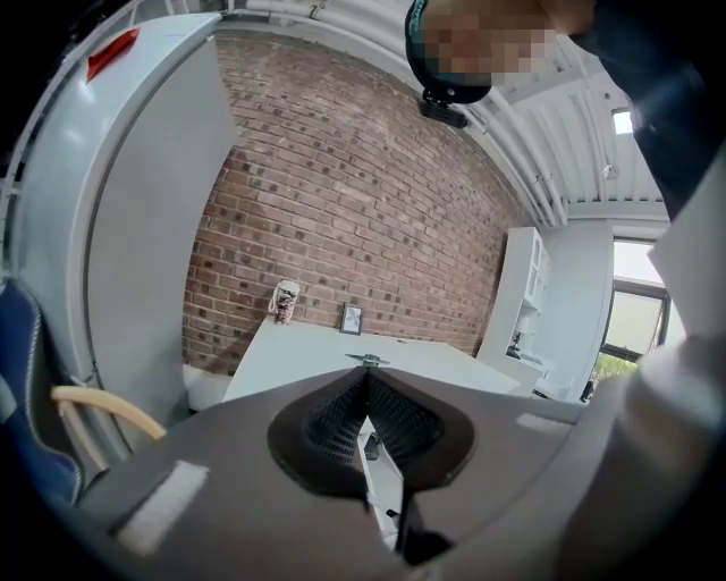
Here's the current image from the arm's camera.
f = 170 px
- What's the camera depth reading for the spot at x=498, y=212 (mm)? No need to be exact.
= 1282
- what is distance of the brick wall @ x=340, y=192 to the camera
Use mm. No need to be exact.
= 762
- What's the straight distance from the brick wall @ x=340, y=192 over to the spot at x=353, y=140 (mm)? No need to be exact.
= 315
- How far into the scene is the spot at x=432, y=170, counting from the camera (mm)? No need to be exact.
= 941
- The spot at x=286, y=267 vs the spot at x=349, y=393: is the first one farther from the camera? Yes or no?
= Yes
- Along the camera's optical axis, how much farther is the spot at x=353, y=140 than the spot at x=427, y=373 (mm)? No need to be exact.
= 122
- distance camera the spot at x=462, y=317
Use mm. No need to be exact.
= 1250
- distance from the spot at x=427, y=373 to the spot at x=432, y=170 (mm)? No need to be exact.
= 1154
